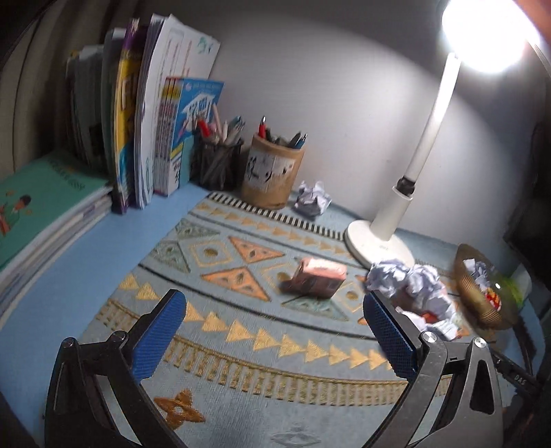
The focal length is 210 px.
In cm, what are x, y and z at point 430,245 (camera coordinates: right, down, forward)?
(41.2, 4.1, 44.3)

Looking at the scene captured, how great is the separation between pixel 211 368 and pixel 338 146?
0.418m

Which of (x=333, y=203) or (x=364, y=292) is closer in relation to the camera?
(x=364, y=292)

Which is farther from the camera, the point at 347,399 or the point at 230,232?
the point at 230,232

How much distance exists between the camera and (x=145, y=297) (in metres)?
0.188

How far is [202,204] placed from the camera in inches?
13.95

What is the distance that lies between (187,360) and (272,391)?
81mm

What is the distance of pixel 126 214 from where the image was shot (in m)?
0.281

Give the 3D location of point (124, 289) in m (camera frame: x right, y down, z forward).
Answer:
(-0.164, 0.066, 0.185)

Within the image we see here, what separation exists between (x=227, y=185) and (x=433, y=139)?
0.406 meters

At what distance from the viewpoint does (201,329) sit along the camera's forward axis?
183mm

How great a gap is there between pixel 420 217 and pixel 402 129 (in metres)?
0.219

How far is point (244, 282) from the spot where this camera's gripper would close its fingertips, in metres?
0.125

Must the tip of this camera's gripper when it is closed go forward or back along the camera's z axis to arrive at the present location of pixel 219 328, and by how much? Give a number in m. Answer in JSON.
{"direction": "forward", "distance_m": 0.060}

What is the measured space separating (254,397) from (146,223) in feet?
0.891

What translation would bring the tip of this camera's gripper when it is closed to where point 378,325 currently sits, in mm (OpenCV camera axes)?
(51, 11, -45)

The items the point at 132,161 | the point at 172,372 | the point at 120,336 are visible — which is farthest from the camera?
the point at 132,161

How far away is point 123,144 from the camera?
22.7 centimetres

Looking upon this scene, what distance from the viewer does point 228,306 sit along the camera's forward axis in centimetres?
21.4

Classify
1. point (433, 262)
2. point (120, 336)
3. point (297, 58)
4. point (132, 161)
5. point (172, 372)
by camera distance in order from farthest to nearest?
point (433, 262) → point (297, 58) → point (132, 161) → point (172, 372) → point (120, 336)

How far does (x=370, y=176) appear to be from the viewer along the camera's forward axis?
40.6 cm

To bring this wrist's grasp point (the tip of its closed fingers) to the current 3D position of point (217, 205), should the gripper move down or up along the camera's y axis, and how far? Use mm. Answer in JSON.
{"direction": "up", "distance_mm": 78}

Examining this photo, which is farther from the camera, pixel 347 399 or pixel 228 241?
pixel 228 241

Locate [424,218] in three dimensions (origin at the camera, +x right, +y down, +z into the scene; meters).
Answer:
(0.371, -0.028, 0.425)

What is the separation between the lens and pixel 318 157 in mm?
409

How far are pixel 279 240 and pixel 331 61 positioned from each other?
1.161 feet

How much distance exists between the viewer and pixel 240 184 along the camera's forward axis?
17.41 inches
